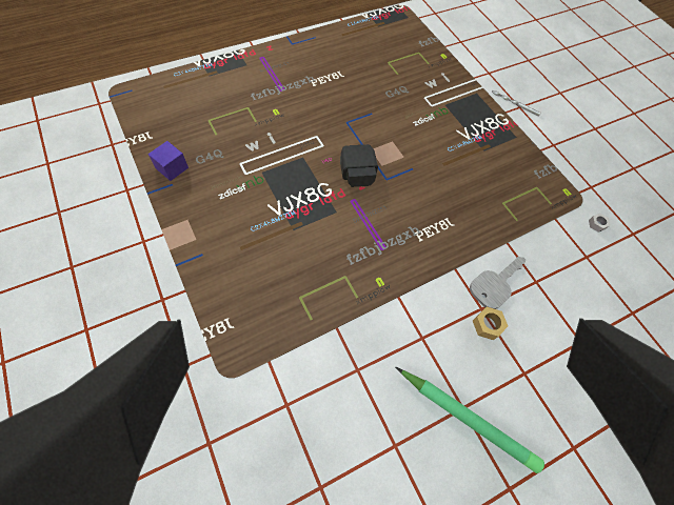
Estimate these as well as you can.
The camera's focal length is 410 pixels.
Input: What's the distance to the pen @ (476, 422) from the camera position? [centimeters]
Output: ~26 centimeters.
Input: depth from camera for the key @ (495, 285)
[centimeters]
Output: ~31 centimeters.
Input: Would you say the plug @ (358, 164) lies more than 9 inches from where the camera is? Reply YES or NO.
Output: YES.
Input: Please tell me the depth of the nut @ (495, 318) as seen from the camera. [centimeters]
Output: ~30 centimeters.
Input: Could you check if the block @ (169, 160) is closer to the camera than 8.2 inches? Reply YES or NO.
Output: NO.
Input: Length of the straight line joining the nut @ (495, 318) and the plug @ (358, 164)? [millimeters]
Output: ~158 millimeters.
